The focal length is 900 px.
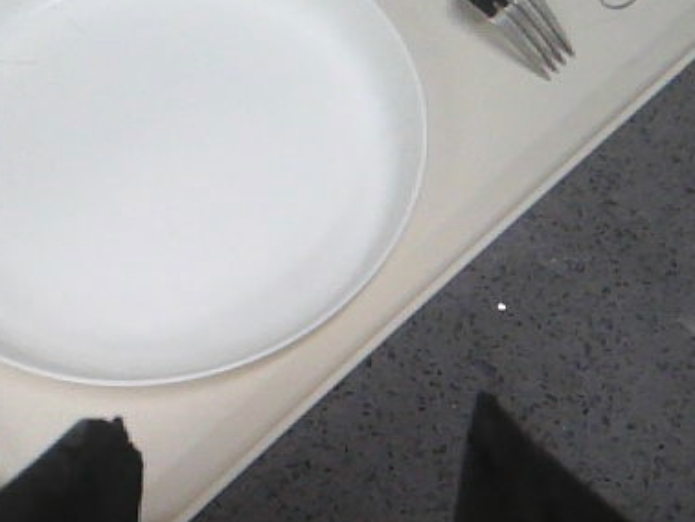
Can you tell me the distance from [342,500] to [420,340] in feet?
0.187

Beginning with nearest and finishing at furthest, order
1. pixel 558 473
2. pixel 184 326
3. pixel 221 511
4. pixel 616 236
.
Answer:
pixel 558 473
pixel 221 511
pixel 184 326
pixel 616 236

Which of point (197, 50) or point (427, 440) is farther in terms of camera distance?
point (197, 50)

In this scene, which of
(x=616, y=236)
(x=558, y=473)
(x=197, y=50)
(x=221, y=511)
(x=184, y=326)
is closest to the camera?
(x=558, y=473)

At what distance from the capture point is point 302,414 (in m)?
0.270

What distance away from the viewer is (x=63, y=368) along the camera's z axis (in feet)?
0.888

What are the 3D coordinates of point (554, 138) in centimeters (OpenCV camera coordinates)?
(7.3, -4.3, 32.5)

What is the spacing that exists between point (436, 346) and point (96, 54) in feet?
0.541

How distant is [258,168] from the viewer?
31.2cm

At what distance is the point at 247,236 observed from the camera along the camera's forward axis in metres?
0.300

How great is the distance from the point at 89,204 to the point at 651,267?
0.189 m

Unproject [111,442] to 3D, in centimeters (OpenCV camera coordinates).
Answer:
(-2.9, 2.2, 10.8)

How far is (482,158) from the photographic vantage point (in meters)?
0.320

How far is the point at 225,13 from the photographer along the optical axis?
34.1 cm

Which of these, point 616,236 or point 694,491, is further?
point 616,236

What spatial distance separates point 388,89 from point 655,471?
0.151 m

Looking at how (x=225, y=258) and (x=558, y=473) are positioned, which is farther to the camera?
(x=225, y=258)

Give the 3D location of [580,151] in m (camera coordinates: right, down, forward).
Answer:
(0.080, -0.038, 0.317)

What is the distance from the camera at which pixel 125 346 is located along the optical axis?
28.0 cm

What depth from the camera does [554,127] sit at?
1.072ft

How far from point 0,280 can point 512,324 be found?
0.546ft

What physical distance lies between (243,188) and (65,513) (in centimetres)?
22.2

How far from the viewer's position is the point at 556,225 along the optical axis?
31.0cm
